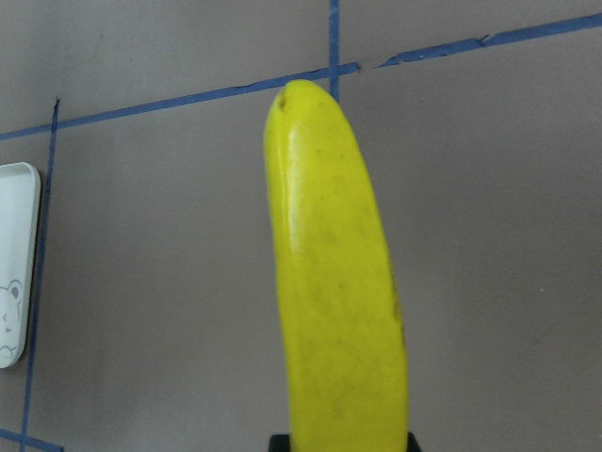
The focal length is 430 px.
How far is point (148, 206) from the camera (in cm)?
48.9
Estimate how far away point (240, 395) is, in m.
0.410
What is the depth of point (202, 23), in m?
0.487
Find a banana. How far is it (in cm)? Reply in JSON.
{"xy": [337, 294], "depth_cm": 12.0}
